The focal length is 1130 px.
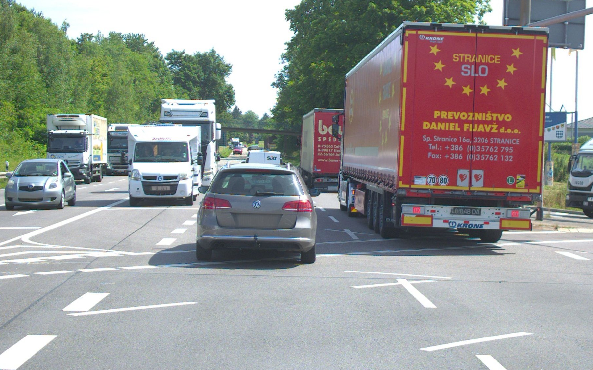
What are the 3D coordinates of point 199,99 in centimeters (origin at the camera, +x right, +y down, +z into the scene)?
(-427, -377, 4972)

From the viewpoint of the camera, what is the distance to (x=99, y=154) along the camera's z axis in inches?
2548

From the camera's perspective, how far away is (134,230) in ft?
74.5

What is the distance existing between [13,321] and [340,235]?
517 inches

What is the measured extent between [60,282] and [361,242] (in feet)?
27.4

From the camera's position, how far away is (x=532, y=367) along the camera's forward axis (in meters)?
8.55

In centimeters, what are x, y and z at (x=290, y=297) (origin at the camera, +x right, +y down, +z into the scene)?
(-7, 124, 1241)

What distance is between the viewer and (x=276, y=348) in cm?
910

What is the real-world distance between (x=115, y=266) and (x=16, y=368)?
730cm

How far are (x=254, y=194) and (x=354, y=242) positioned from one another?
588 cm

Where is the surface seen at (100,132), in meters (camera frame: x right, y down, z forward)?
(-11.27, -3.00, 64.82)

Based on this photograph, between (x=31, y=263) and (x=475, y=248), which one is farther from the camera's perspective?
(x=475, y=248)

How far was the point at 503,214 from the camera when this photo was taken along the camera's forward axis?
19686 millimetres

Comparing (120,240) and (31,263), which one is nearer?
(31,263)

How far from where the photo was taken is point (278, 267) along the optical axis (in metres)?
15.9

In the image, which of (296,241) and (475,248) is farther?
(475,248)

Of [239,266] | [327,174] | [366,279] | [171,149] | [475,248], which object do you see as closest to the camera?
[366,279]

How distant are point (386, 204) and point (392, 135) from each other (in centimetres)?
237

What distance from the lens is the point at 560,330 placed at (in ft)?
34.8

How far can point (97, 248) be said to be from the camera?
59.6ft

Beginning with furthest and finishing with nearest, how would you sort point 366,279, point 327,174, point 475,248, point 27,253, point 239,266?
point 327,174
point 475,248
point 27,253
point 239,266
point 366,279

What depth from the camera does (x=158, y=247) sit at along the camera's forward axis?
1850 centimetres

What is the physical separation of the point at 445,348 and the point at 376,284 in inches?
189
